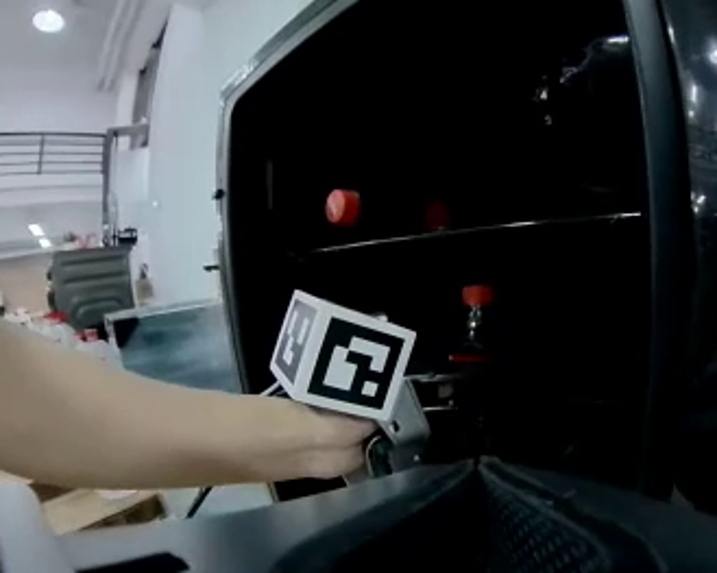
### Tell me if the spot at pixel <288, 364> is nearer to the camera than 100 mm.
No

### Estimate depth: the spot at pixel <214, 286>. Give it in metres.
1.664 m.

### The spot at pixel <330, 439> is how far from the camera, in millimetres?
Close to 217 mm.

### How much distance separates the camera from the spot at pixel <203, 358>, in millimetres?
883 mm.

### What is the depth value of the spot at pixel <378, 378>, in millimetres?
212 mm from the camera.

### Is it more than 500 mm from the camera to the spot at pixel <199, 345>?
Yes

